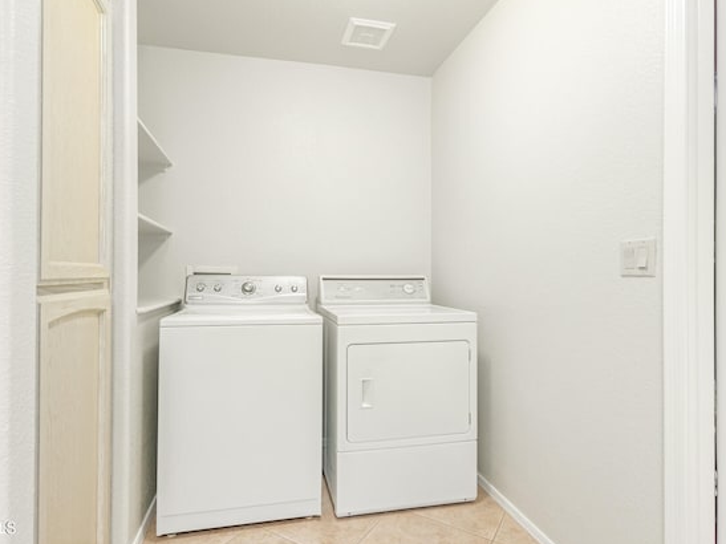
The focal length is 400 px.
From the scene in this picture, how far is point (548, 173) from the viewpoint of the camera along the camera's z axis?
5.28 feet

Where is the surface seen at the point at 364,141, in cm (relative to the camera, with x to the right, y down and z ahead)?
(0, -85, 259)

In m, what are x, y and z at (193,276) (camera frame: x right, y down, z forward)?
(-0.94, 0.03, 2.14)

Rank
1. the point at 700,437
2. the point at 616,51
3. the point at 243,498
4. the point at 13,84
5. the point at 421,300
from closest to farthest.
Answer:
1. the point at 13,84
2. the point at 700,437
3. the point at 616,51
4. the point at 243,498
5. the point at 421,300

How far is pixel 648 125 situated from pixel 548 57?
1.96ft

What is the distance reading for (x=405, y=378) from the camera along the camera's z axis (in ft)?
5.86

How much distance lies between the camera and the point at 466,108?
2235 mm

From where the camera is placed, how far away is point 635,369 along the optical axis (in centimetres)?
122

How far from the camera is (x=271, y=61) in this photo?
2.43 m

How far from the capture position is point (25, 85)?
734 mm

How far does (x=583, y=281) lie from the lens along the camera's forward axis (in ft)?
4.68

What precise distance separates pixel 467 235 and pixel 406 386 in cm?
93

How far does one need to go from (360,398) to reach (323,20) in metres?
1.90

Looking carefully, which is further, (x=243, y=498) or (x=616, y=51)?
(x=243, y=498)

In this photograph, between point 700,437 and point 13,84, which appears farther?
point 700,437

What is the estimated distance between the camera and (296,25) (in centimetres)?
210

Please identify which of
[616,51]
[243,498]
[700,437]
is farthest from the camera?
[243,498]

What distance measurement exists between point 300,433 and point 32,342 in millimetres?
1147

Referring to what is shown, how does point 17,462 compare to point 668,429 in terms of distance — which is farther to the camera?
point 668,429

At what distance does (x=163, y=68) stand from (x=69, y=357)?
6.43 feet

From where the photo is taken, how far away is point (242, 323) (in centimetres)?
164

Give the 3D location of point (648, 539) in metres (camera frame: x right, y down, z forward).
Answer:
(0.82, 0.77, 1.18)

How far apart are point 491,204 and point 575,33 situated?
2.53ft
